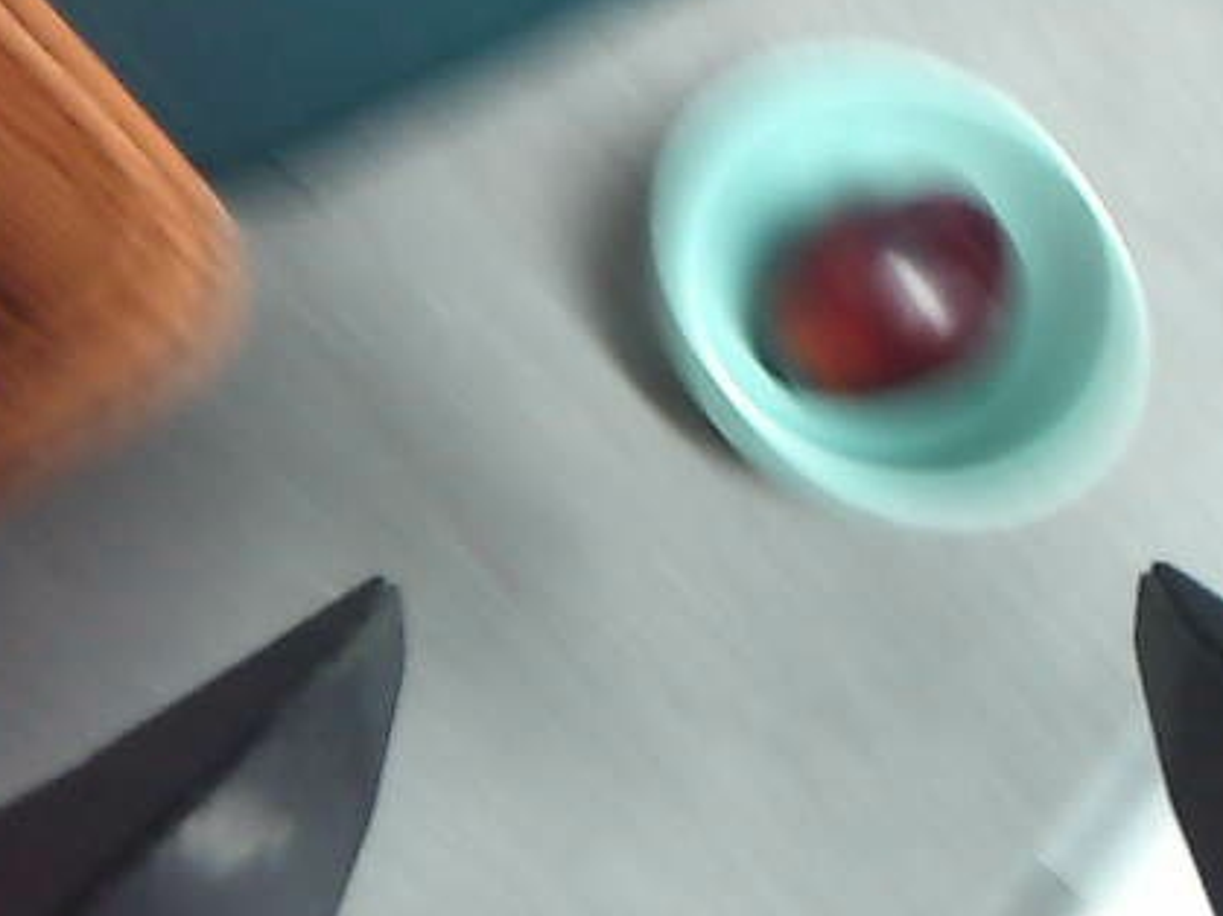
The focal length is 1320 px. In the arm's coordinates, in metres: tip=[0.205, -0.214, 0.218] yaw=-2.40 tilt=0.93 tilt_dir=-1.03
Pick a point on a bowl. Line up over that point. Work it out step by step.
Bowl: pixel (1072, 406)
Spot straight below the gripper: (549, 883)
Error right in the picture ≈ 0.112 m
Error up in the picture ≈ 0.103 m
Picture right, in the arm's axes = (cos(yaw), sin(yaw)) = (cos(-2.40), sin(-2.40)) = (-0.737, -0.675)
Picture up, in the arm's axes = (-sin(yaw), cos(yaw)) = (0.675, -0.737)
Move = error right · picture right + error up · picture up = 0.112 · (-0.737, -0.675) + 0.103 · (0.675, -0.737) = (-0.013, -0.152) m
Target = tip + move = (0.205, -0.214) + (-0.013, -0.152) = (0.192, -0.366) m
Length of the move = √((-0.013)² + (-0.152)²) = 0.153 m
Lined up before the move (within 0.02 m)? 0.153 ≥ 0.02, so no
